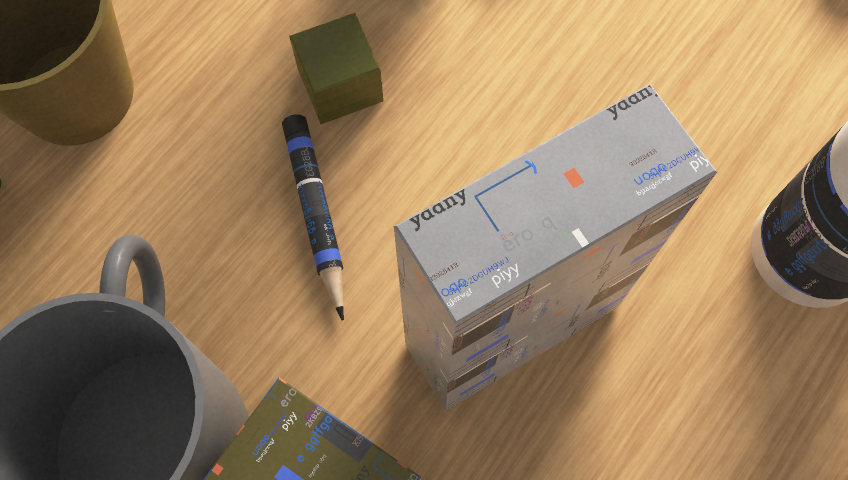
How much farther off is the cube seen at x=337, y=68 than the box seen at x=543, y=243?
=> 6.7 inches
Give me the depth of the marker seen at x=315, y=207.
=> 17.9 inches
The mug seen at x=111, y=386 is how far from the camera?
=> 17.2 inches
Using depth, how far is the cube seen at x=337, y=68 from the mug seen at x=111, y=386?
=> 7.3 inches
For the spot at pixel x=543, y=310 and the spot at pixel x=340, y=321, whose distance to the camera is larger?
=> The spot at pixel x=340, y=321
